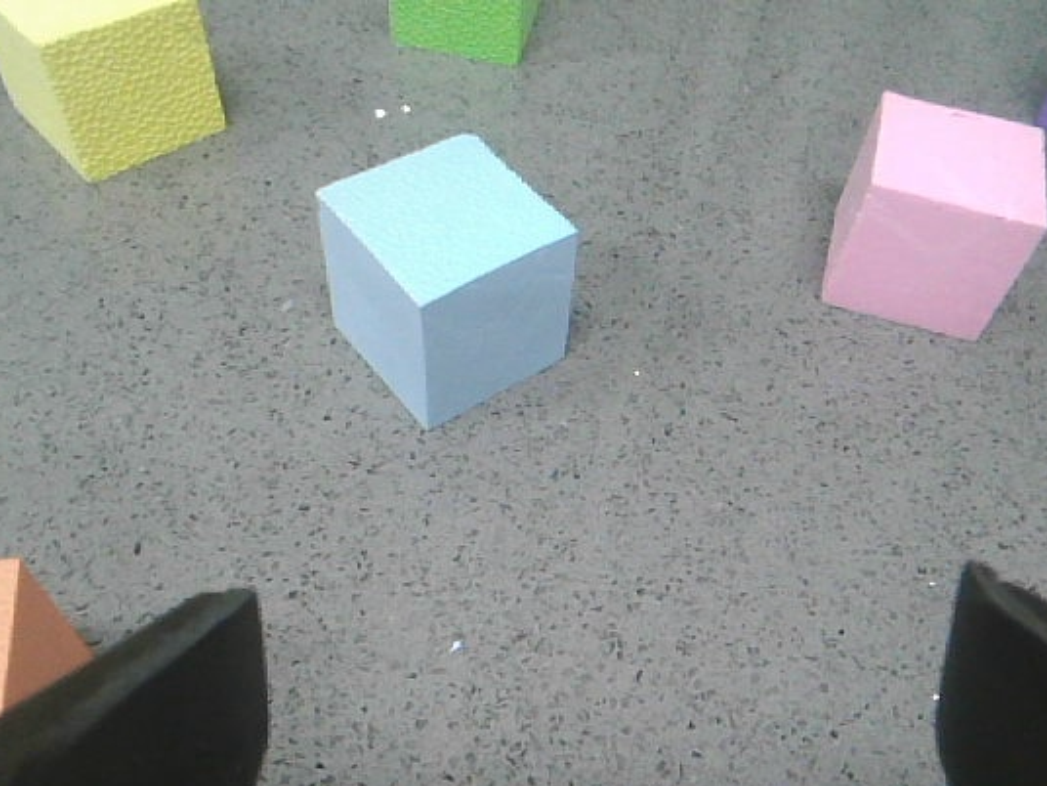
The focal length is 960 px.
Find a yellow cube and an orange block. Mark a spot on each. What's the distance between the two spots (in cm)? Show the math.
Yellow cube: pixel (114, 77), depth ≈ 35.3 cm
Orange block: pixel (30, 646), depth ≈ 21.3 cm
Gap across the image ≈ 18.3 cm
Depth gap = 35.3 - 21.3 = 14.0 cm
Total distance = √(gap across the image² + depth gap²) = √(18.3² + 14.0²) = 23.0 cm
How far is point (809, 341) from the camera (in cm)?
36.7
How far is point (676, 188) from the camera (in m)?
0.413
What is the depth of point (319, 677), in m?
0.267
